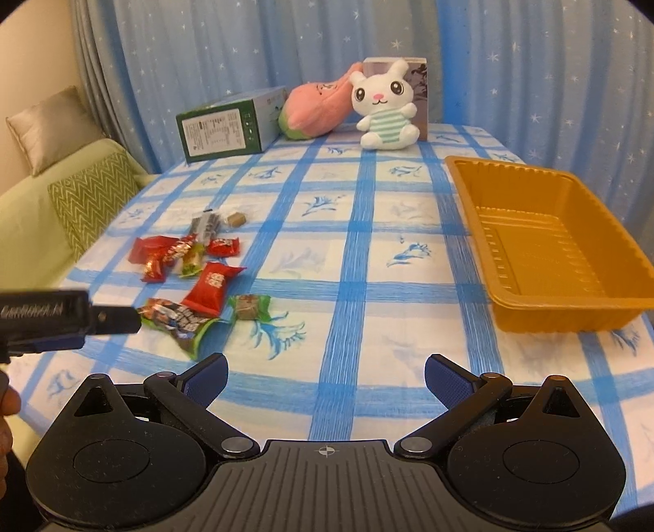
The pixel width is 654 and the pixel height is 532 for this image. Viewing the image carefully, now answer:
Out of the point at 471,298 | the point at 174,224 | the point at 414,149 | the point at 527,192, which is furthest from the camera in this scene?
the point at 414,149

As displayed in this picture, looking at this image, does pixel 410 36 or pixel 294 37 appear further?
pixel 294 37

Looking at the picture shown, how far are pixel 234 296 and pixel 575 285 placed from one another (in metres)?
0.379

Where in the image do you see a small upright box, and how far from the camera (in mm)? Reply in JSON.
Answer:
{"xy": [419, 82], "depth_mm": 515}

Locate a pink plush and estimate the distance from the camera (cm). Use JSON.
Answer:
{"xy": [315, 107], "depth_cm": 59.2}

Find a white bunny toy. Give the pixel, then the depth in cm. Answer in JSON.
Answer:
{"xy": [386, 111], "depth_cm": 50.9}

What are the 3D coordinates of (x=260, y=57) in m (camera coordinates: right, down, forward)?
(-0.216, -0.732, 0.777)

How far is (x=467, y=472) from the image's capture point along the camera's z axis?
0.045m

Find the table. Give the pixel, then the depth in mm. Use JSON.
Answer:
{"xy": [368, 287], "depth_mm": 297}

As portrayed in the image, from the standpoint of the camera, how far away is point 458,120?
0.730m

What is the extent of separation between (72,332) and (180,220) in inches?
14.25

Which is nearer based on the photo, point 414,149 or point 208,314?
point 208,314

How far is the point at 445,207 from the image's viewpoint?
39.1 centimetres

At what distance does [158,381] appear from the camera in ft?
0.260

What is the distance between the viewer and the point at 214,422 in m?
0.064

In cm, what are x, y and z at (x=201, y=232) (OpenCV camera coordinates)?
(-16.0, -6.5, 36.5)

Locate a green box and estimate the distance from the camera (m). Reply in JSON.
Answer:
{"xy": [225, 127], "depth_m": 0.587}

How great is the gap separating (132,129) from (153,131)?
14.4cm

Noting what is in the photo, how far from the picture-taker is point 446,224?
36.3cm

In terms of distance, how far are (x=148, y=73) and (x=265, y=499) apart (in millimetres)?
1529

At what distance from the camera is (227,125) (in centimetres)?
58.3

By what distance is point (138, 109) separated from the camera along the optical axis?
1078 mm
